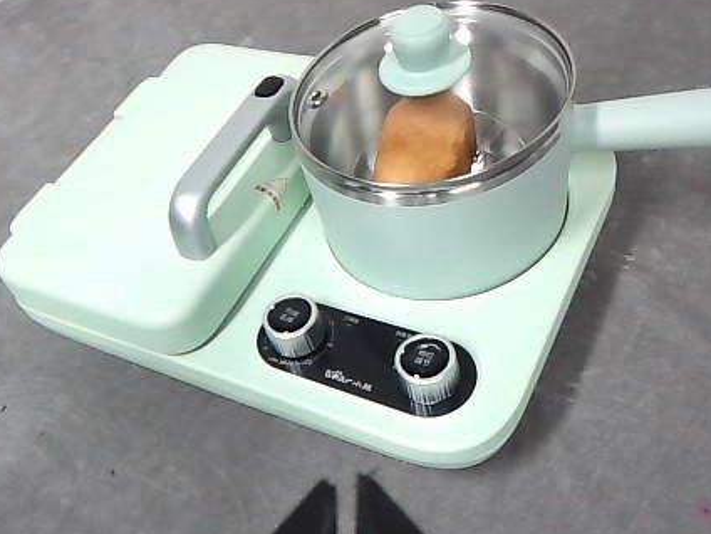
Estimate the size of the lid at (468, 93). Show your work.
Actual size ≈ 15.1 cm
Edges: (298, 136), (572, 67)
Size in the image = √((572 − 298)² + (136 − 67)²) = 283 px
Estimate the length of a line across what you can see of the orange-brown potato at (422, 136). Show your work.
Actual size ≈ 4.9 cm
Edges: (383, 136), (473, 136)
Size in the image = 473 − 383 = 90 px
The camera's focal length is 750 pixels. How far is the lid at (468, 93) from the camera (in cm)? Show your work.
Depth = focal length × actual size ÷ size in the image = 750 × 15.1 ÷ 283 = 40.0 cm
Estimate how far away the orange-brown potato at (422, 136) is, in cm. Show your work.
Depth = focal length × actual size ÷ size in the image = 750 × 4.9 ÷ 90 = 40.8 cm
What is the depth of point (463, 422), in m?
0.390
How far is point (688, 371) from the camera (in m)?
0.440
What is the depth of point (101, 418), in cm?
50.8
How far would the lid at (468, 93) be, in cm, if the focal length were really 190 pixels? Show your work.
Depth = focal length × actual size ÷ size in the image = 190 × 15.1 ÷ 283 = 10.1 cm
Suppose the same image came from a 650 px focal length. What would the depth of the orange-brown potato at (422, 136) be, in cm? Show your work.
Depth = focal length × actual size ÷ size in the image = 650 × 4.9 ÷ 90 = 35.4 cm
